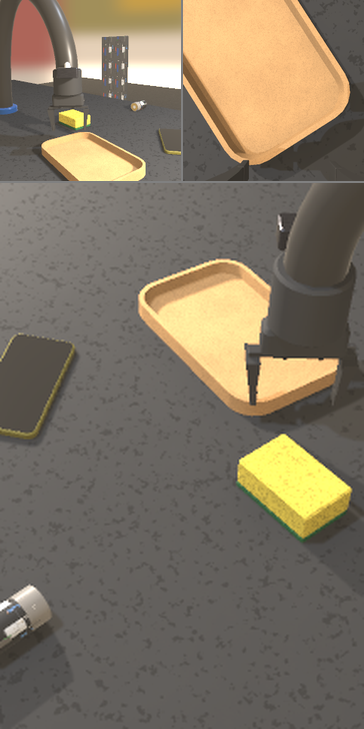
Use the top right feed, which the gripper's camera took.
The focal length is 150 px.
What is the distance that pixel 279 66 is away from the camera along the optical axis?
172 millimetres

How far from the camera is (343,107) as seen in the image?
14.4 cm

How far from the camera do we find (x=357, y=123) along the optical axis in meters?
0.158

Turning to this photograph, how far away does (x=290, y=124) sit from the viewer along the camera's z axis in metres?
0.162

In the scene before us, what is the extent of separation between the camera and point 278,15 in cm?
18.0

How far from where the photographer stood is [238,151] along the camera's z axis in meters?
0.156

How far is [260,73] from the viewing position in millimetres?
173

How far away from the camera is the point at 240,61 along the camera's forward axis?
0.579ft

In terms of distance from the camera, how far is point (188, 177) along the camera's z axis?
16.6cm
